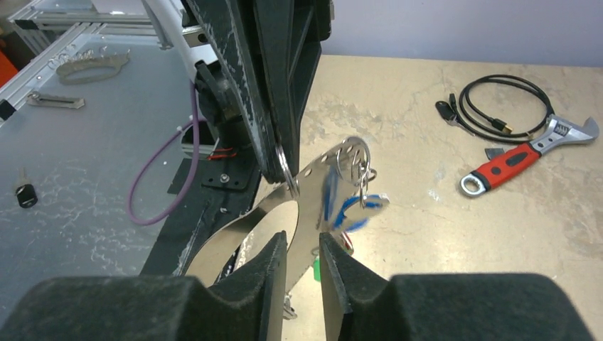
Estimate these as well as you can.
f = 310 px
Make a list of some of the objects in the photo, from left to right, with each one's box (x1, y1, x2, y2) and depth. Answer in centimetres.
small black plastic piece: [15, 184, 38, 209]; 45.7 cm
shiny metal bracket: [26, 91, 85, 109]; 59.4 cm
shiny metal bracket: [56, 53, 129, 85]; 65.4 cm
black coiled cable: [449, 75, 554, 144]; 48.1 cm
red adjustable wrench: [460, 115, 599, 197]; 43.1 cm

